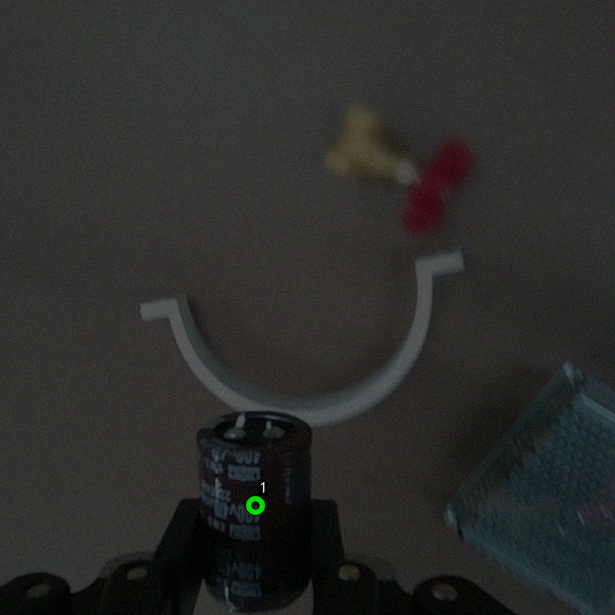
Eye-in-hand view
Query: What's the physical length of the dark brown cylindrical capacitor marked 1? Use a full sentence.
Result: The longest side of the dark brown cylindrical capacitor marked 1 is approximately 0.05 m.
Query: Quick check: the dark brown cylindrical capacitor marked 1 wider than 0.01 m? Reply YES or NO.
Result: YES
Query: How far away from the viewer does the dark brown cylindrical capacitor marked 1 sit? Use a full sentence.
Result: Seen from the camera, the dark brown cylindrical capacitor marked 1 lies at a depth of 0.13 m.
